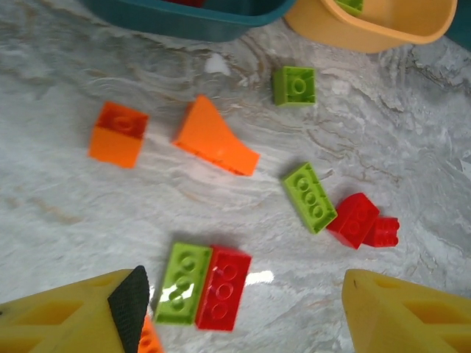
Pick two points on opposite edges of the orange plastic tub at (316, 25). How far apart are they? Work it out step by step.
True size ≈ 13.9 cm
Opposite edges: (291, 26), (448, 26)
Size in the image = 448 - 291 = 157 px
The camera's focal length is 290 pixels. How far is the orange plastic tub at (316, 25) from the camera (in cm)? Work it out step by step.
Distance from the camera = focal length × true size / size in the image = 290 × 13.9 / 157 = 25.7 cm
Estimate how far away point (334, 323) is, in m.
0.304
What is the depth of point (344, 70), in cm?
29.6
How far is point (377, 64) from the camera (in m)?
0.313
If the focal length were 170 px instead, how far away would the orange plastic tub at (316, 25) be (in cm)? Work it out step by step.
Distance from the camera = focal length × true size / size in the image = 170 × 13.9 / 157 = 15.1 cm
